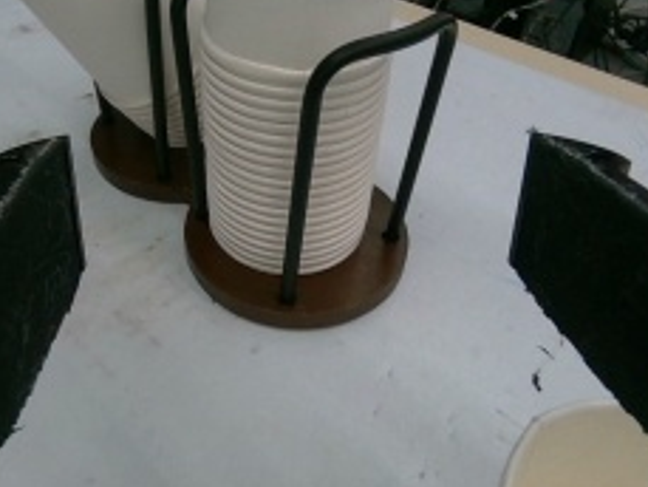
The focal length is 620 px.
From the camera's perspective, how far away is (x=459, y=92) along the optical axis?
421 millimetres

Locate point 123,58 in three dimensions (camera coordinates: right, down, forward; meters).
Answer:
(-0.091, -0.084, 0.265)

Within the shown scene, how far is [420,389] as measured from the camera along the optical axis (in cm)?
25.6

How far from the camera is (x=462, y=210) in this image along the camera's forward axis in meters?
0.336

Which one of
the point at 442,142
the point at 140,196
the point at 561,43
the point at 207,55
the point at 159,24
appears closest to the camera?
the point at 207,55

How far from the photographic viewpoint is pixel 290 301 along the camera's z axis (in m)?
0.263

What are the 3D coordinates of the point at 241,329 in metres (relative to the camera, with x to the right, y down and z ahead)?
(-0.036, 0.037, 0.266)

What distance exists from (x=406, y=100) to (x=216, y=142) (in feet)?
0.659

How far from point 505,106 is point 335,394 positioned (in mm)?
249

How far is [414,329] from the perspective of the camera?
0.908 ft

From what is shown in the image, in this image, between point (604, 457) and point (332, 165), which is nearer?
point (604, 457)

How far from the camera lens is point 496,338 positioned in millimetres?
278

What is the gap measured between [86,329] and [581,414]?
0.634ft

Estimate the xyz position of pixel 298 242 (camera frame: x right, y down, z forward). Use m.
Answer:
(-0.010, -0.001, 0.239)

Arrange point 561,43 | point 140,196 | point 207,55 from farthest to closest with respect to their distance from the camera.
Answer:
1. point 561,43
2. point 140,196
3. point 207,55

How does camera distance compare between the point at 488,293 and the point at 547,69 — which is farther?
the point at 547,69

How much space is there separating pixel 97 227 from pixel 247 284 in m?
0.090

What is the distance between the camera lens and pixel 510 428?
0.248 m

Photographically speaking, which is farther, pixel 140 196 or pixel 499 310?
pixel 140 196

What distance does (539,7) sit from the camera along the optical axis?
165.1cm

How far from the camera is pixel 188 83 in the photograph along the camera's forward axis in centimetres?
24.3

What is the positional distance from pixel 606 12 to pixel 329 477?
1.840 metres

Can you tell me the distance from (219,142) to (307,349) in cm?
9.4
